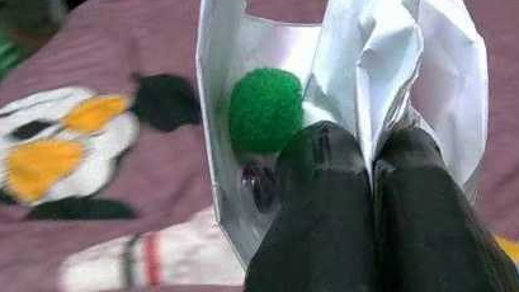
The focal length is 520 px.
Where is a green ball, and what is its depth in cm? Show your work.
Location: (263, 113)
Opposite edges: (265, 67), (265, 154)
Size in pixels = 154 − 67 = 87 px
Actual size ≈ 1.8 cm
Depth = focal length × actual size ÷ size in pixels = 520 × 1.8 ÷ 87 = 10.8 cm
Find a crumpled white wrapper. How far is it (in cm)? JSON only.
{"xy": [405, 41], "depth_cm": 8.8}
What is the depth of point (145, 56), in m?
0.62
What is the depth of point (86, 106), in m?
0.56
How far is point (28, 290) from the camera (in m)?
0.36
